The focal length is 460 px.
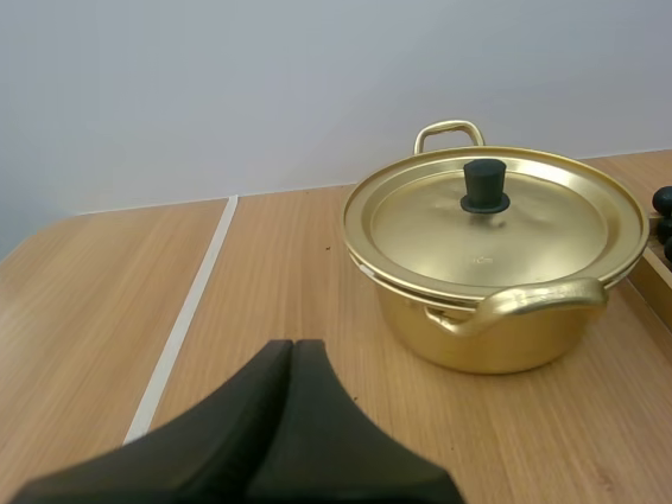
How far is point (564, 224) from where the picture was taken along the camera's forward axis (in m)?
0.247

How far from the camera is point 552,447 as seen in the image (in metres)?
0.219

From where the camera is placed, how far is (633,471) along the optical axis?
204mm

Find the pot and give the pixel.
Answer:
(495,325)

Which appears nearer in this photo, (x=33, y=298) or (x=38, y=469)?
(x=38, y=469)

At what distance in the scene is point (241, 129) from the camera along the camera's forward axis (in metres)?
0.459

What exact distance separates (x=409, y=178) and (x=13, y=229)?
18.42 inches

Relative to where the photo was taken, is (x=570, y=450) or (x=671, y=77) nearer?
(x=570, y=450)

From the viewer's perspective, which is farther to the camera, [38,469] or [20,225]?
[20,225]

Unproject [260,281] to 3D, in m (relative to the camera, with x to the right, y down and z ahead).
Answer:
(-0.059, 0.023, 0.368)

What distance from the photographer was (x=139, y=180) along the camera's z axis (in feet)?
1.618

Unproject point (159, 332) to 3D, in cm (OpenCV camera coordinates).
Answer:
(-12.6, 5.8, 33.3)

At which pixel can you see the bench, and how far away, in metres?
(105, 301), 0.375 metres

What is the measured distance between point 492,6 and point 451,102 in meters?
0.087

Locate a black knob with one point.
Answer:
(483, 187)

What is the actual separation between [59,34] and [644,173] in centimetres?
54.5

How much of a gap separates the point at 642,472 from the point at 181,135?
448 millimetres

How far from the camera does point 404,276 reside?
0.231m

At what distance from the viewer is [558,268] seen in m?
0.220

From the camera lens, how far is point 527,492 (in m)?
0.204
